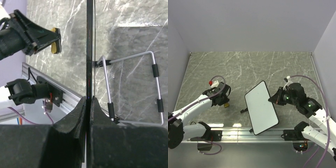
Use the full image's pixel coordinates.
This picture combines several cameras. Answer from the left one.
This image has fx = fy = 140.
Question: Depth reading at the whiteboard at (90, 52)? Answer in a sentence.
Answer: The distance from the camera to the whiteboard at (90, 52) is 0.126 m.

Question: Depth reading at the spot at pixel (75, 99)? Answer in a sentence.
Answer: The distance from the camera to the spot at pixel (75, 99) is 0.472 m.

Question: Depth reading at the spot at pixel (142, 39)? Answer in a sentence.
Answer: The distance from the camera to the spot at pixel (142, 39) is 0.280 m.

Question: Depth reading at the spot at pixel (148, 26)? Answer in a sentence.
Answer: The distance from the camera to the spot at pixel (148, 26) is 0.269 m.

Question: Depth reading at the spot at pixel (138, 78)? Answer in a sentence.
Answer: The distance from the camera to the spot at pixel (138, 78) is 0.296 m.

